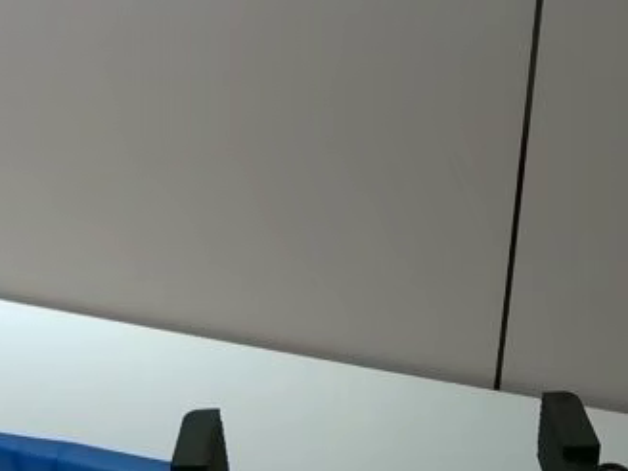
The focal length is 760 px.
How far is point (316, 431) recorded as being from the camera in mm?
525

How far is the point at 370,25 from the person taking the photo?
1.645 feet

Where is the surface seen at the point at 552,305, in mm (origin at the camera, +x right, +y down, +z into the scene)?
(171, 50, 531)

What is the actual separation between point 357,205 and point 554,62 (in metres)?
0.174

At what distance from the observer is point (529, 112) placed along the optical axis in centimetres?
48.5

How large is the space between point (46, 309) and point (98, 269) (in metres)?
0.060

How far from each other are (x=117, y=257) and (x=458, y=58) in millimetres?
341

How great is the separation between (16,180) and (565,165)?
458 millimetres

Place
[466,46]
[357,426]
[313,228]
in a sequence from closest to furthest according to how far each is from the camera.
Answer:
[466,46], [357,426], [313,228]

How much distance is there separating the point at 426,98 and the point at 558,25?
97 millimetres

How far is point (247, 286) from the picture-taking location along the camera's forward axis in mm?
622

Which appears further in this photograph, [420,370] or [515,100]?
[420,370]

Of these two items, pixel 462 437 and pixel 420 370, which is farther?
pixel 420 370

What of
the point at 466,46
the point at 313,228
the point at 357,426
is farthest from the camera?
the point at 313,228

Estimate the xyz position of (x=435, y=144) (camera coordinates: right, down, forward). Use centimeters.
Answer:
(8.4, -6.3, 51.7)

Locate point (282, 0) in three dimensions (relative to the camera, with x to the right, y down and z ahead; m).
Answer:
(-0.021, -0.161, 0.517)

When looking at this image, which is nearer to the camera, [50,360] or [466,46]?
[466,46]

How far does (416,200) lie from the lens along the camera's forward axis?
1.766ft

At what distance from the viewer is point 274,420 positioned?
1.763 ft

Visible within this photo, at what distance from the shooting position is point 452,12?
1.570ft

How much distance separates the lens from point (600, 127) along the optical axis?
0.472 metres

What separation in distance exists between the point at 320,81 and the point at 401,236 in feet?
0.414

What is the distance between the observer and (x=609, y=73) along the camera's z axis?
458 mm
